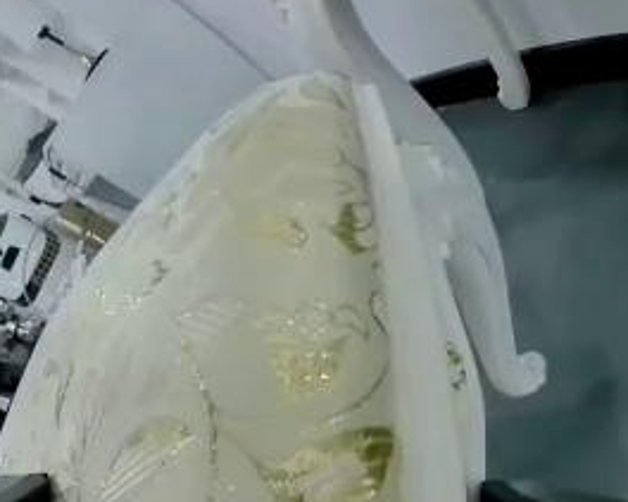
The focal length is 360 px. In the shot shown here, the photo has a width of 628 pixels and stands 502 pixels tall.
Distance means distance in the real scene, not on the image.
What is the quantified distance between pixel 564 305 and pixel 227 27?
3.580 feet

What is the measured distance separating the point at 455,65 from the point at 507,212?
0.404 m

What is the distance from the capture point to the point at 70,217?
73.10 inches

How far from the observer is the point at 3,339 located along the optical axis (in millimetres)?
1736

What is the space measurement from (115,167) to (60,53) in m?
0.462

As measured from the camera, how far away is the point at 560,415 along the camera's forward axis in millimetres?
433

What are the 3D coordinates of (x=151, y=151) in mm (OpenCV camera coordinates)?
(-448, -293, 946)

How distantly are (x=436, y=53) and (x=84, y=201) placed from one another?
147.7 cm

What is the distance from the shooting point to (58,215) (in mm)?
1915

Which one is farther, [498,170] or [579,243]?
[498,170]

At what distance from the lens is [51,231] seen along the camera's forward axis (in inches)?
76.72

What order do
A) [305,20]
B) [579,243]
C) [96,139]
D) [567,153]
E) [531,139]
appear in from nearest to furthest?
1. [305,20]
2. [579,243]
3. [567,153]
4. [531,139]
5. [96,139]

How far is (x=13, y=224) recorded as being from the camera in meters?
1.780

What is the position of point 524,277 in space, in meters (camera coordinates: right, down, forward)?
(0.357, 0.036, 0.582)

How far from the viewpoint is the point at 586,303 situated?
49.1cm

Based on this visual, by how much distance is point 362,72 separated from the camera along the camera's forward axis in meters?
0.422

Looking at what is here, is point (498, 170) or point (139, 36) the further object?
point (139, 36)
